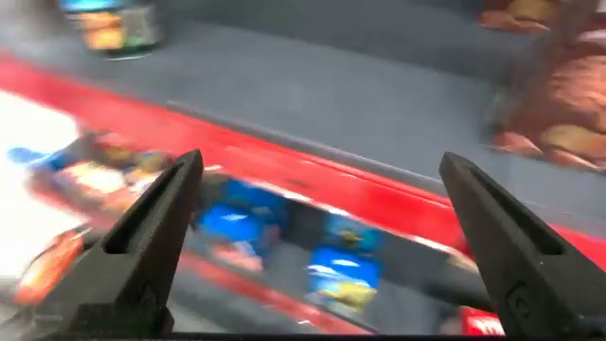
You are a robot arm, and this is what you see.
Could you tell me how far apart the point at x=314, y=54 and the point at x=499, y=15 really are? A rough figure will do. 0.21 m.
The point at x=98, y=47 to the point at x=572, y=266, how far? A rough figure will do. 0.38 m.
what's the real distance the point at x=279, y=289 to the point at x=229, y=207
A rough figure will do. 0.17 m.
Distance of the point at x=279, y=289 from camera < 0.3 m? Yes or no? No.
